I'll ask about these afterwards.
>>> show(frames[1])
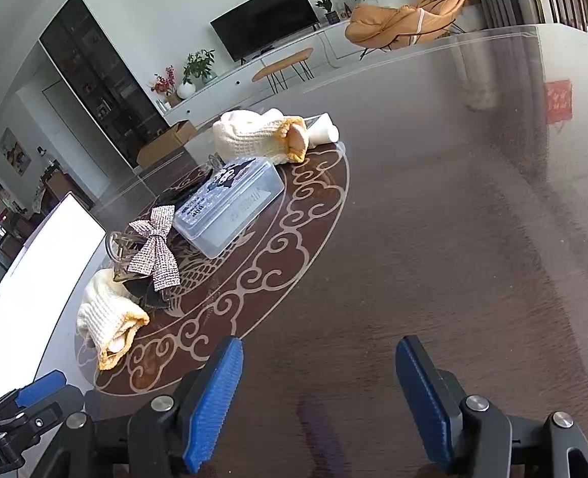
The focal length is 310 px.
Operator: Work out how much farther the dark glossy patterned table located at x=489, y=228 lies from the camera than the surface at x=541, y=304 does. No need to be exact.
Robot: 4 cm
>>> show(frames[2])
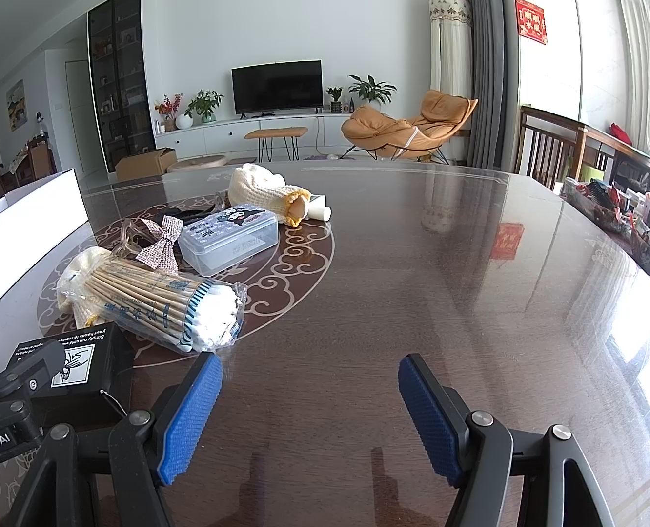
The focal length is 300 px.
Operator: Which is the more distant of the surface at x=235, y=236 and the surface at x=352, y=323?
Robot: the surface at x=235, y=236
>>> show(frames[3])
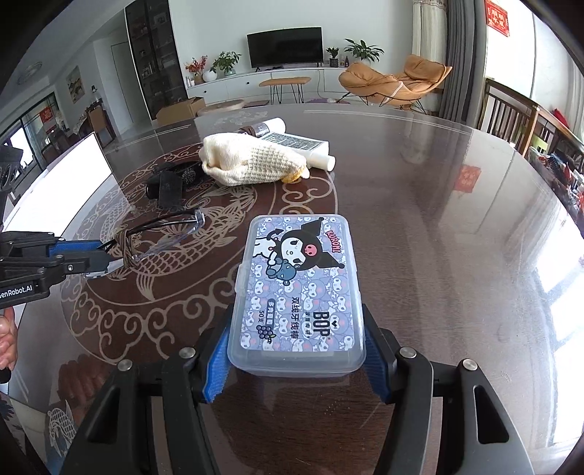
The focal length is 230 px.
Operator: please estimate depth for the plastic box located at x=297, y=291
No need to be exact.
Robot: 10 cm
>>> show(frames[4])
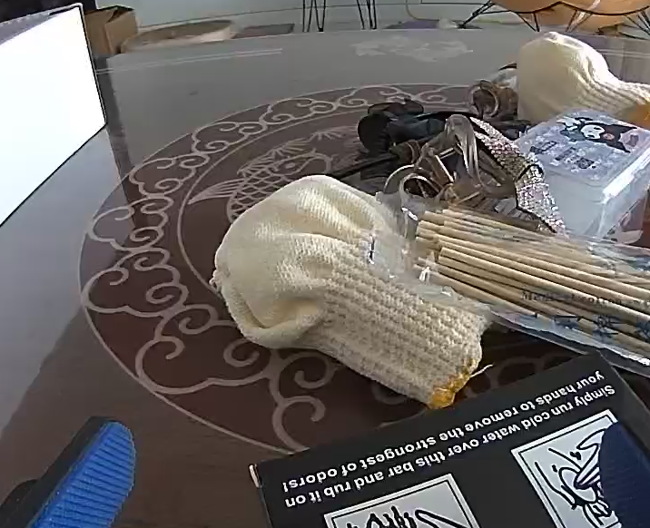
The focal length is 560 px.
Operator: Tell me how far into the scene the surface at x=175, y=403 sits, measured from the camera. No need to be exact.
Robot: 19 cm
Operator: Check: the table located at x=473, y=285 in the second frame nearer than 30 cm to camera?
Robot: yes
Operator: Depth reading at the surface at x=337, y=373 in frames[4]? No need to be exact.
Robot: 19 cm
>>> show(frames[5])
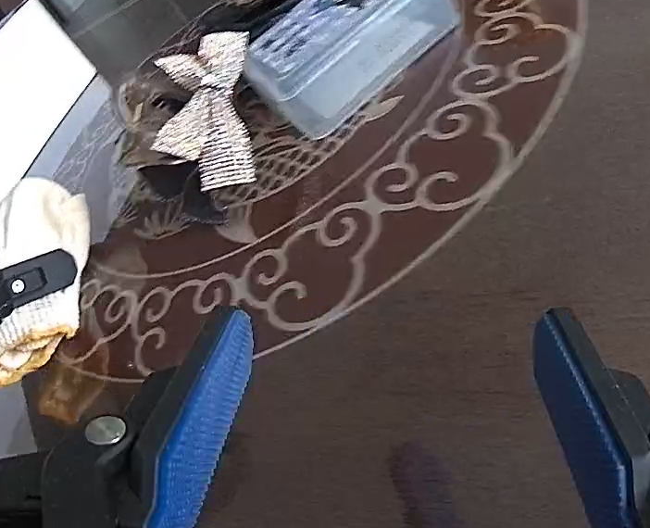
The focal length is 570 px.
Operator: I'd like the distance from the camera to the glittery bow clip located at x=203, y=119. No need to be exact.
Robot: 22 cm
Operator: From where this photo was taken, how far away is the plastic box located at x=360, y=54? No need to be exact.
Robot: 23 cm
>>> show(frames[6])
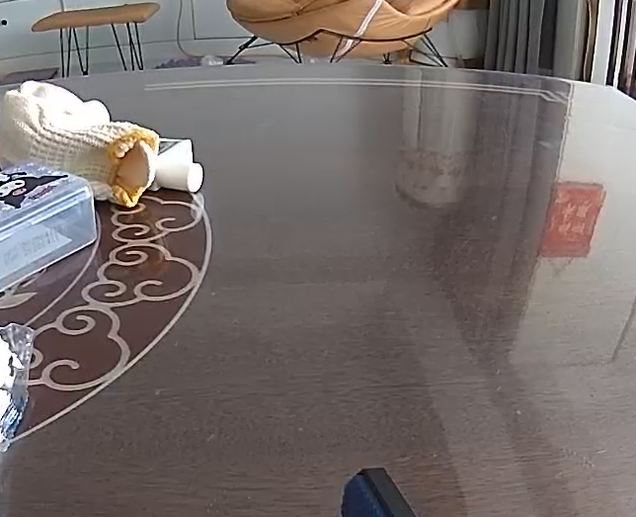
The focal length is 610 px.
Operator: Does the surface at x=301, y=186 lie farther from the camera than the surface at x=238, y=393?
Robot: yes
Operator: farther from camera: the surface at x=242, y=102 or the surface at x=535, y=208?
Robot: the surface at x=242, y=102
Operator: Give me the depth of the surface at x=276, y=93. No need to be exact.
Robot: 53 cm
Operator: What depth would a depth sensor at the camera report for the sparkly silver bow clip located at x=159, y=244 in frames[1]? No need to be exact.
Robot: 23 cm
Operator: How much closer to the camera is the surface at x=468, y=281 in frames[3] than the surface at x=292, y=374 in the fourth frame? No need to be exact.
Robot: 6 cm
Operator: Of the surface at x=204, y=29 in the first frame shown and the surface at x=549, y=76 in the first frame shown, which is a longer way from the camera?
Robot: the surface at x=204, y=29 in the first frame shown
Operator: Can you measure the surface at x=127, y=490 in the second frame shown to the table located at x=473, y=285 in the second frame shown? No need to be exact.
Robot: 28 cm
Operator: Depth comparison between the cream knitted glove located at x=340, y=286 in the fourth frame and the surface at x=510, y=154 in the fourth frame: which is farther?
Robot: the surface at x=510, y=154 in the fourth frame
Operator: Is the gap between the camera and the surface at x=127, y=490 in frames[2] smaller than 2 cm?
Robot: no
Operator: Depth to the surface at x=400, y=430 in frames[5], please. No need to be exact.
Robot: 15 cm
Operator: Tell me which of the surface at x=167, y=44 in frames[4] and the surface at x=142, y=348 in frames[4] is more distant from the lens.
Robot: the surface at x=167, y=44 in frames[4]
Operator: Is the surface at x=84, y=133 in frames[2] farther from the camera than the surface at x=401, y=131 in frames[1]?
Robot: yes
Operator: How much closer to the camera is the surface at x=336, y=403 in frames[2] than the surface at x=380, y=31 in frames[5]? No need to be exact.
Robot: 7 cm
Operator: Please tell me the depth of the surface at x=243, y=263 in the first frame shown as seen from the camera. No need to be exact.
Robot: 22 cm
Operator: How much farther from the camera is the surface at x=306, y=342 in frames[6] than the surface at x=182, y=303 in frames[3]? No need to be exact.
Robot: 10 cm
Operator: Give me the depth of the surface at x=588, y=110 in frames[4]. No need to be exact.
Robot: 28 cm
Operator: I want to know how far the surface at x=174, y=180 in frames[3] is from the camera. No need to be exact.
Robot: 21 cm
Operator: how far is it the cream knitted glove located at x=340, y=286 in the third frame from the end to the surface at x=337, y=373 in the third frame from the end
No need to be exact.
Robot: 4 cm
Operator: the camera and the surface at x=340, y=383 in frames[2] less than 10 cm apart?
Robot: no
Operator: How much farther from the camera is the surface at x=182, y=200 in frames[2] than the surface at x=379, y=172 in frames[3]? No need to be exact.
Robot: 22 cm
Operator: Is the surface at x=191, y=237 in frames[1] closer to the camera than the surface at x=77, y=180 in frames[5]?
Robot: yes
